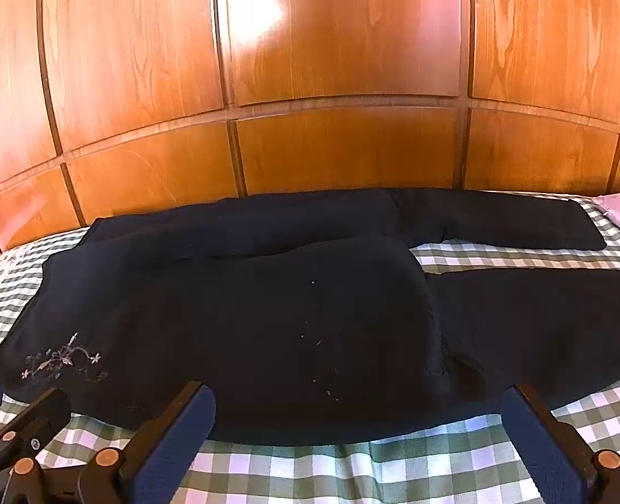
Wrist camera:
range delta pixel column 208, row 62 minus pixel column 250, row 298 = 5.0 inches
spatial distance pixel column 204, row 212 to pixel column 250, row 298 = 7.9 inches
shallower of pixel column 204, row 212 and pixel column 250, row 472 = Pixel column 250, row 472
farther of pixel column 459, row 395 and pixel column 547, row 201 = Pixel column 547, row 201
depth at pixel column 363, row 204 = 16.3 inches
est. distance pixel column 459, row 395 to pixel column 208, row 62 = 20.5 inches
